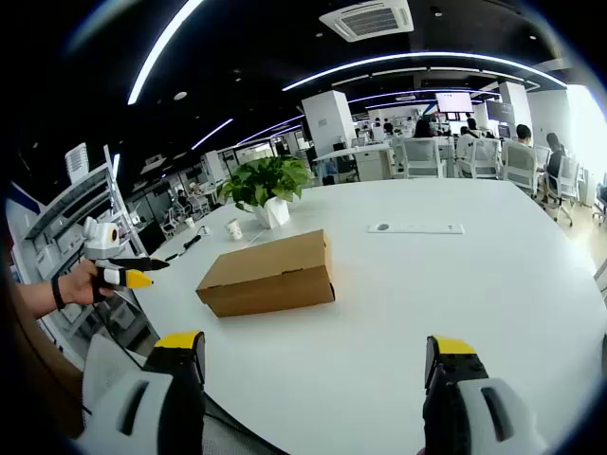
Query: Distance from camera: which is greater, the box at (x=268, y=273) or the spot at pixel (x=194, y=233)?
Result: spot at pixel (x=194, y=233)
Query: What's the depth of the spot at pixel (x=476, y=204) in this frame? (Unit: cm) Number only.
Result: 54
Query: Relative to the camera, is the spot at pixel (x=321, y=180) farther off than the spot at pixel (x=170, y=340)?
Result: yes
Query: Q: distance between the spot at pixel (x=196, y=143) and the box at (x=268, y=273)? (Unit: cm) Number only.
Result: 641
